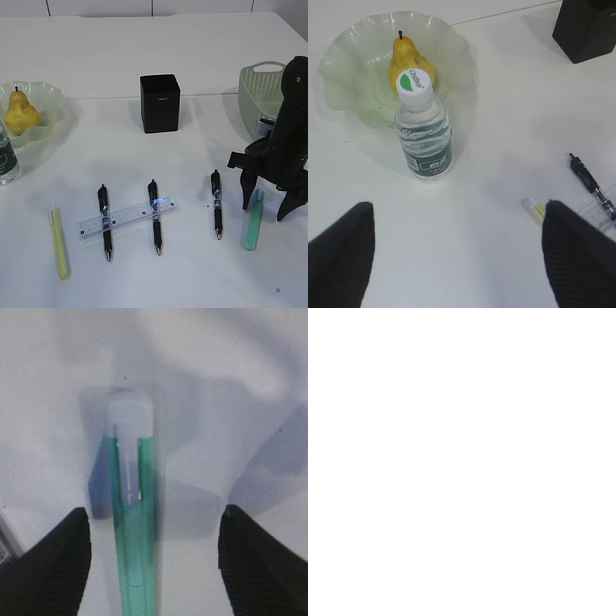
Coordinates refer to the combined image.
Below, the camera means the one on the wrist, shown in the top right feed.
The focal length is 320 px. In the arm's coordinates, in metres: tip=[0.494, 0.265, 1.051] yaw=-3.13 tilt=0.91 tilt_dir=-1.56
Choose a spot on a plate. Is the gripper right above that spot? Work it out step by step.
Plate: at (347, 79)
Spot straight below the gripper: (454, 297)
Gap right in the picture ~ -0.164 m
Gap up in the picture ~ 0.293 m
Picture right, in the arm's axes = (cos(yaw), sin(yaw)) = (cos(-3.13), sin(-3.13)) = (-1.000, -0.012)
Picture up, in the arm's axes = (-sin(yaw), cos(yaw)) = (0.012, -1.000)
Move = gap right * picture right + gap up * picture up = -0.164 * (-1.000, -0.012) + 0.293 * (0.012, -1.000) = (0.168, -0.291) m
New position = tip + move = (0.494, 0.265) + (0.168, -0.291) = (0.662, -0.026) m
Distance to move = sqrt(0.168**2 + (-0.291)**2) = 0.336 m
Lined up (within 0.02 m)? 0.336 >= 0.02, so no
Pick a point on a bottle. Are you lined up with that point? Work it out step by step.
Bottle: at (424, 131)
Spot straight below the gripper: (454, 297)
Gap right in the picture ~ -0.032 m
Gap up in the picture ~ 0.138 m
Picture right, in the arm's axes = (cos(yaw), sin(yaw)) = (cos(-3.13), sin(-3.13)) = (-1.000, -0.012)
Picture up, in the arm's axes = (-sin(yaw), cos(yaw)) = (0.012, -1.000)
Move = gap right * picture right + gap up * picture up = -0.032 * (-1.000, -0.012) + 0.138 * (0.012, -1.000) = (0.034, -0.138) m
New position = tip + move = (0.494, 0.265) + (0.034, -0.138) = (0.528, 0.127) m
Distance to move = sqrt(0.034**2 + (-0.138)**2) = 0.142 m
Lined up (within 0.02 m)? 0.142 >= 0.02, so no
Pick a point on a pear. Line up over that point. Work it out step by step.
Pear: at (404, 55)
Spot straight below the gripper: (454, 297)
Gap right in the picture ~ -0.070 m
Gap up in the picture ~ 0.288 m
Picture right, in the arm's axes = (cos(yaw), sin(yaw)) = (cos(-3.13), sin(-3.13)) = (-1.000, -0.012)
Picture up, in the arm's axes = (-sin(yaw), cos(yaw)) = (0.012, -1.000)
Move = gap right * picture right + gap up * picture up = -0.070 * (-1.000, -0.012) + 0.288 * (0.012, -1.000) = (0.073, -0.287) m
New position = tip + move = (0.494, 0.265) + (0.073, -0.287) = (0.567, -0.022) m
Distance to move = sqrt(0.073**2 + (-0.287)**2) = 0.296 m
Already lined up (within 0.02 m)? 0.296 >= 0.02, so no
